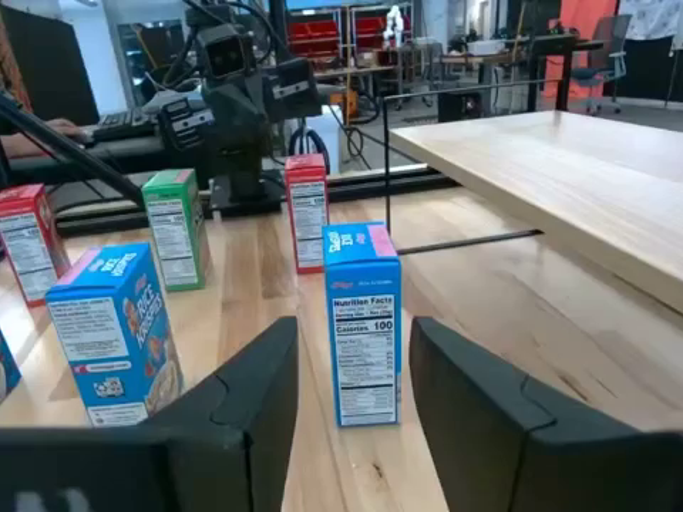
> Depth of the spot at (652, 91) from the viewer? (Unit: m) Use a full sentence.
From the lens, the spot at (652, 91) is about 4.238 m away.
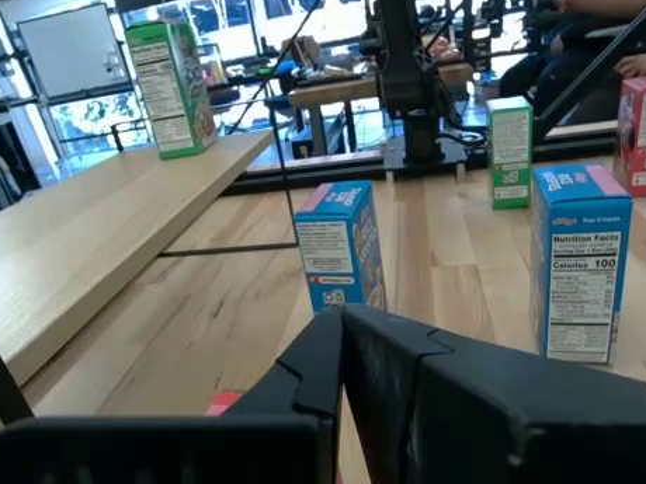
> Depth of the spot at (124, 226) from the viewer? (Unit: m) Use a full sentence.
From the lens, the spot at (124, 226) is about 0.283 m away.
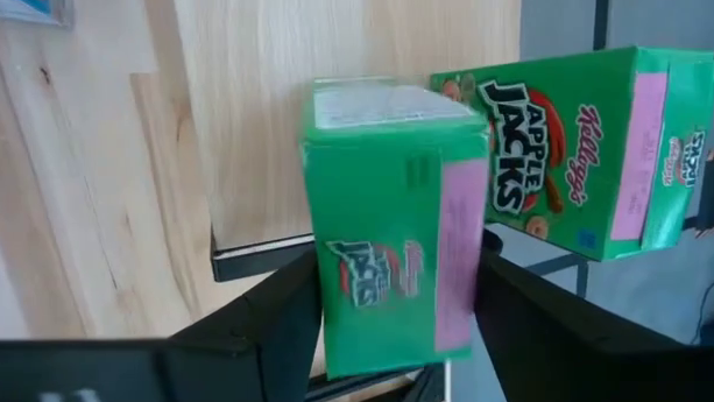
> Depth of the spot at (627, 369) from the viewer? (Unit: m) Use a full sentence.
From the lens, the spot at (627, 369) is about 0.050 m away.
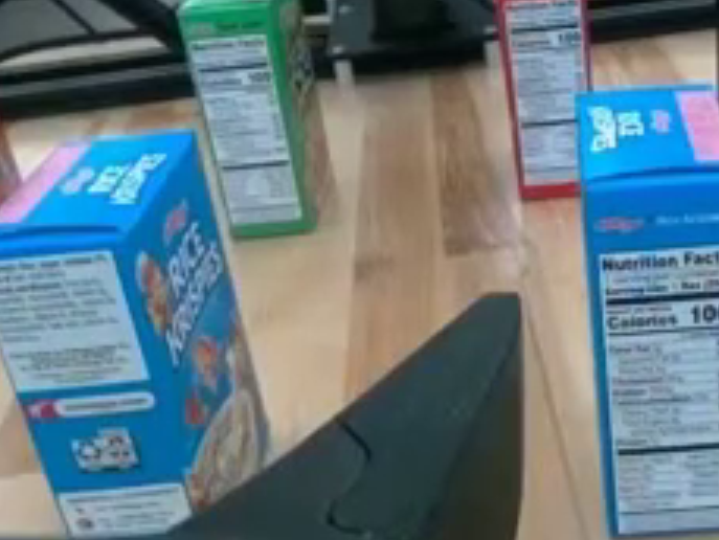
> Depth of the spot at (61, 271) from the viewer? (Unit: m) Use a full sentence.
From the lens, the spot at (61, 271) is about 0.287 m away.
